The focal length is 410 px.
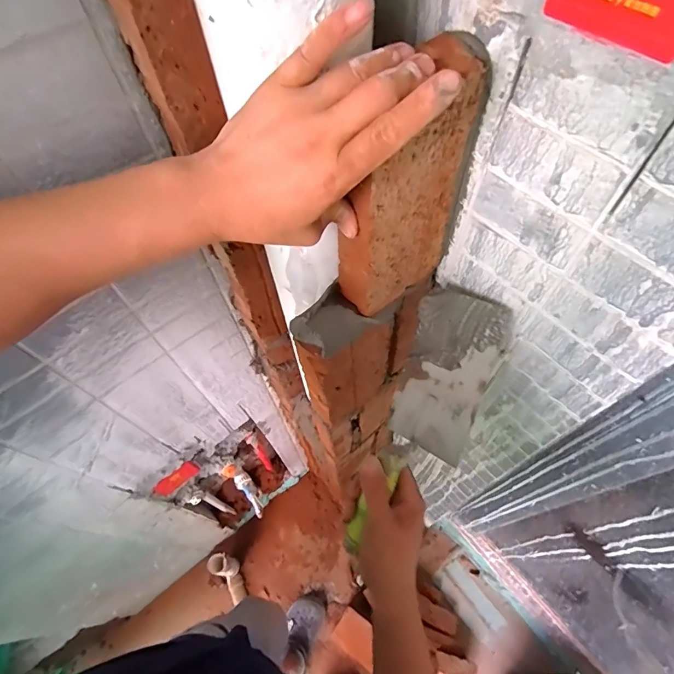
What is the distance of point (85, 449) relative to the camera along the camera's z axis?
567 millimetres

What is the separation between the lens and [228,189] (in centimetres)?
25.3

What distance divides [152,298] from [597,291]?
43.9 centimetres

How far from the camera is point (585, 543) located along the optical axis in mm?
740

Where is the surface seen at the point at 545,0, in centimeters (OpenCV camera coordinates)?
(11.8, -19.2, 23.4)

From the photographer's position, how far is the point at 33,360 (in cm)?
41.8

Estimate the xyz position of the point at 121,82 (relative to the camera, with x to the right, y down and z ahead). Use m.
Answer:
(-0.161, -0.190, 0.306)

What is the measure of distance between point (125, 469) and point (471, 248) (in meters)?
0.63

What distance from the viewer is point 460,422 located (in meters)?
0.44

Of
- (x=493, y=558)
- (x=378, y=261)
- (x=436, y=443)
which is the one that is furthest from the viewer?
(x=493, y=558)

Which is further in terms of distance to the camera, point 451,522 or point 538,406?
point 451,522

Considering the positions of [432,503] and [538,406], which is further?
[432,503]

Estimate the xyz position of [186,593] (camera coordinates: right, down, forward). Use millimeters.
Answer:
(-471, 806, 1290)

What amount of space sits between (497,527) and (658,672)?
0.51 metres

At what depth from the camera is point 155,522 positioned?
2.956ft

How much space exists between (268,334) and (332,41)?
0.40 m

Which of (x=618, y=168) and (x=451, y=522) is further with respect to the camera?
(x=451, y=522)

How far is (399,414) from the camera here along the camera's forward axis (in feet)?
1.59

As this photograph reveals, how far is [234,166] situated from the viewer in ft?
0.83

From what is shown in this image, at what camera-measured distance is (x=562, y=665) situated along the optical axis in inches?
44.57

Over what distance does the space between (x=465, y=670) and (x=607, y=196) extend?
1304mm

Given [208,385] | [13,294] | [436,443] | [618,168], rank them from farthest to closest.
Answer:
[208,385] → [436,443] → [618,168] → [13,294]

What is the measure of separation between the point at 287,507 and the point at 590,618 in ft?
2.95
